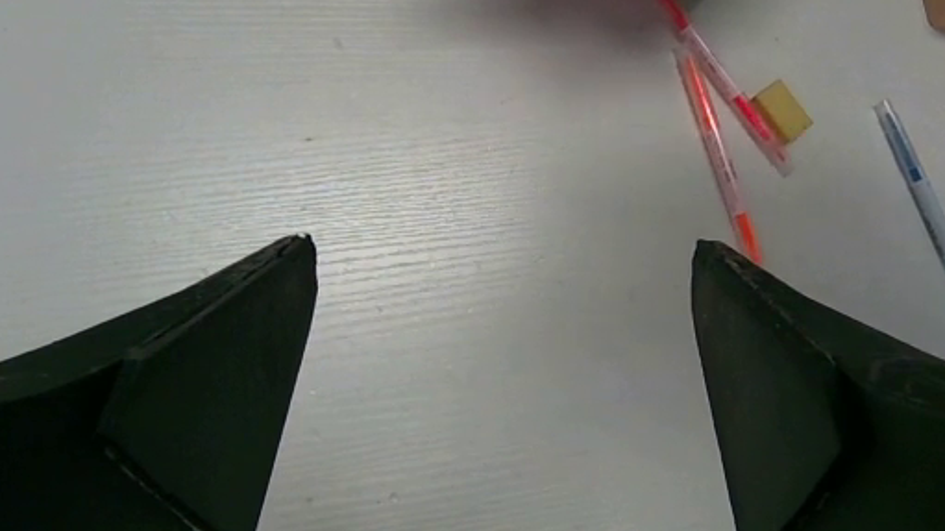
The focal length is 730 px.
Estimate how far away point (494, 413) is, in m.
0.326
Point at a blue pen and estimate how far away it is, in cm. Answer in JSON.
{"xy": [920, 185], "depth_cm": 43.1}
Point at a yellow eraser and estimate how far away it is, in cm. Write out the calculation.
Position in the image: (775, 100)
Edge pixels: (765, 87), (802, 136)
Size in the image = √((802 − 765)² + (136 − 87)²) = 61 px
True size ≈ 3.4 cm
Depth = focal length × true size ÷ size in the image = 730 × 3.4 ÷ 61 = 40.7 cm
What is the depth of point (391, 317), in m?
0.326
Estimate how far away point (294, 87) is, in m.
0.344
